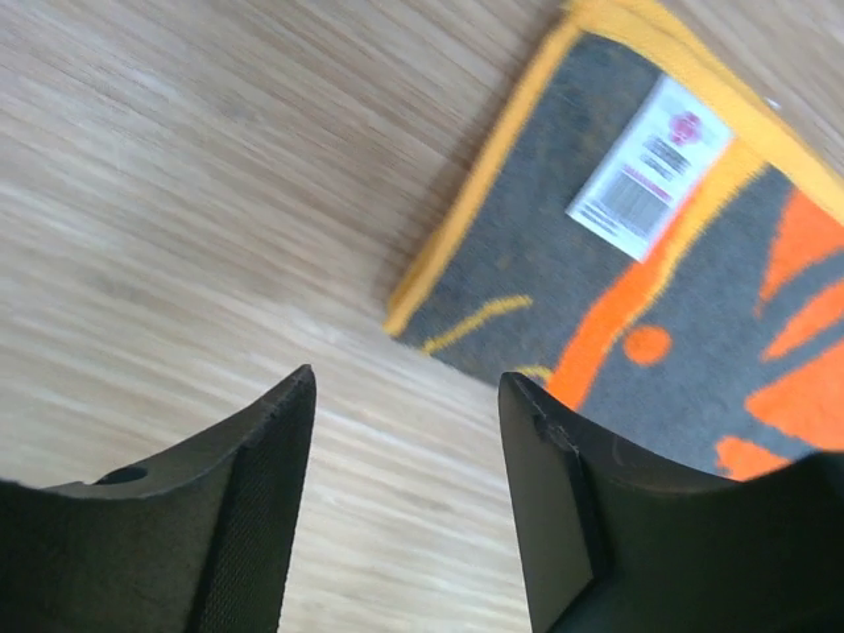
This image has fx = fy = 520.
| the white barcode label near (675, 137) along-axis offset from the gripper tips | 6.3 cm. |
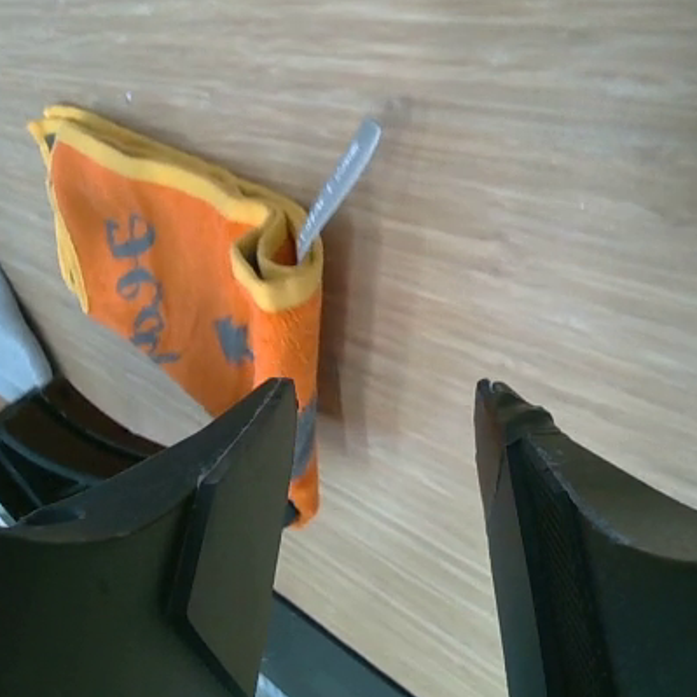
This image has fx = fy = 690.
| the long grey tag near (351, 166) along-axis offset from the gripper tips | 11.4 cm. |
